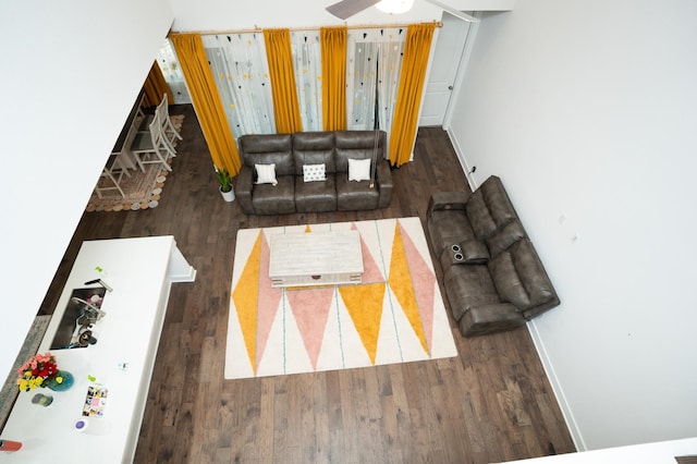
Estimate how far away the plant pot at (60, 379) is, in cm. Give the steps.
Edge pixels: (47, 381), (74, 381)
Actual size: about 22.2 cm
Size in the image = 74 - 47 = 27 px
Focal length: about 340 px
Depth = focal length * actual size / size in the image = 340 * 22.2 / 27 = 279.6 cm
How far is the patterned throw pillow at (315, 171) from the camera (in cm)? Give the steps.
Edge pixels: (302, 173), (325, 173)
Actual size: about 32.7 cm
Size in the image = 325 - 302 = 23 px
Depth = focal length * actual size / size in the image = 340 * 32.7 / 23 = 483.4 cm
